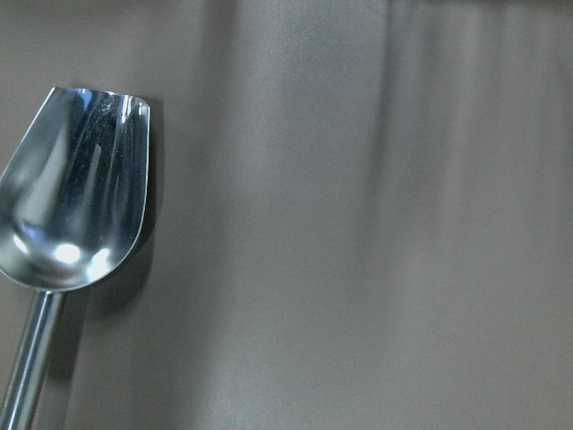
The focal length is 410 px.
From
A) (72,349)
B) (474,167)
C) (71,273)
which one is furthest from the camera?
(474,167)

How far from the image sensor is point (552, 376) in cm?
31.5

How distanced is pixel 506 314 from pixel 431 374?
0.07 metres

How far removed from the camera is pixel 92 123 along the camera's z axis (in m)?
0.29

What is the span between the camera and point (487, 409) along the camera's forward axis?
0.31 metres

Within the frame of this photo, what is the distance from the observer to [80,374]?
0.30 metres

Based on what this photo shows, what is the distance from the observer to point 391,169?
12.58 inches

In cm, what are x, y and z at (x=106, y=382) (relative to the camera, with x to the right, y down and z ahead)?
(-13.1, 12.1, 29.8)

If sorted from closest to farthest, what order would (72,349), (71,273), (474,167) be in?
(71,273)
(72,349)
(474,167)

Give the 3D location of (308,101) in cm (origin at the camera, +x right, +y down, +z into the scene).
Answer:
(1.6, -8.7, 32.0)

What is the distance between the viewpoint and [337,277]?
31.2 centimetres

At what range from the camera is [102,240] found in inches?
10.89

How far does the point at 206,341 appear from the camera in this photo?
0.996ft

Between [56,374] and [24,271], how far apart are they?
89 mm

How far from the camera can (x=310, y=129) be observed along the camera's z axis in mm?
319

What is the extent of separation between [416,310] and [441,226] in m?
0.07

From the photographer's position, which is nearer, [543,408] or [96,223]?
[96,223]

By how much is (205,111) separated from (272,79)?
57mm

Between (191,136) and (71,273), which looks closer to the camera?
(71,273)

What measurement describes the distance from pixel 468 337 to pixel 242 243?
0.608ft

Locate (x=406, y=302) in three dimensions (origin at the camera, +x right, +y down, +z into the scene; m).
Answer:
(0.090, 0.067, 0.313)

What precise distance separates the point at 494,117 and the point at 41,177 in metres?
0.33
